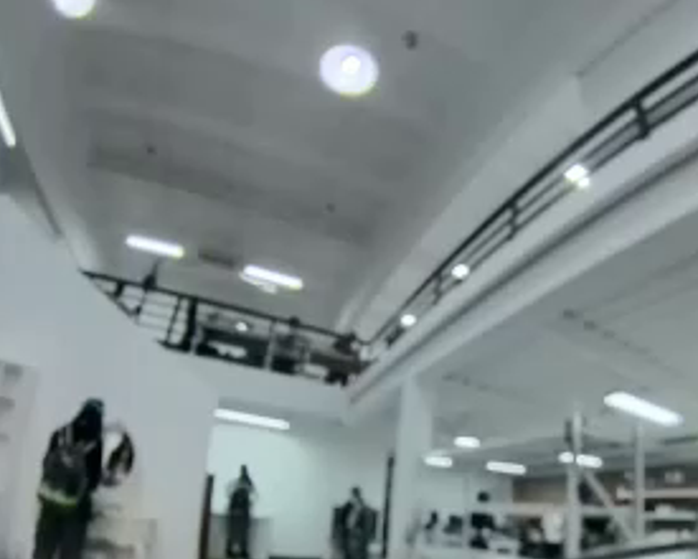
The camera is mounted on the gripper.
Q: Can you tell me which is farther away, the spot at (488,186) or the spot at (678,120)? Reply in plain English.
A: That's the spot at (488,186).
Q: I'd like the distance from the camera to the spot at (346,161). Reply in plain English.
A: Depth: 19.9 feet.
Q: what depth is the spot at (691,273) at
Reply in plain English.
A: The spot at (691,273) sits about 6.0 feet away.
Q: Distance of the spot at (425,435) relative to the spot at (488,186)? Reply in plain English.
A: I'd say 11.5 feet.
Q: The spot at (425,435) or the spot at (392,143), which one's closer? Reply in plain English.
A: It's the spot at (425,435).
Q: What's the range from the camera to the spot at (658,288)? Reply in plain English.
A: Estimated at 6.7 feet.
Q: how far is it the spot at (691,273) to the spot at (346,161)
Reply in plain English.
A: Straight line: 16.3 feet.
